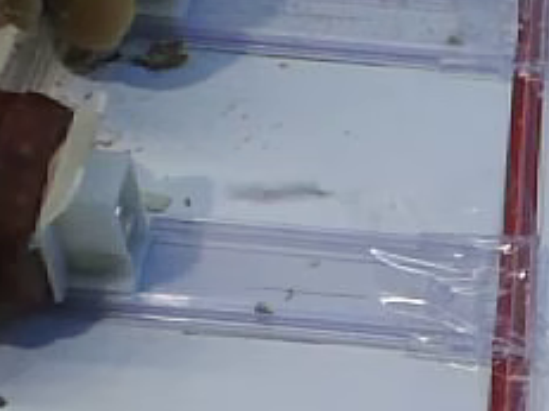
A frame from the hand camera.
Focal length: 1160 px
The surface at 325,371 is zero millimetres above the work surface.
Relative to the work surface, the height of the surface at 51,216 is fifty-one millimetres.
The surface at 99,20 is forty-two millimetres above the work surface.
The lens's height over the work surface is two hundred eighty-nine millimetres.
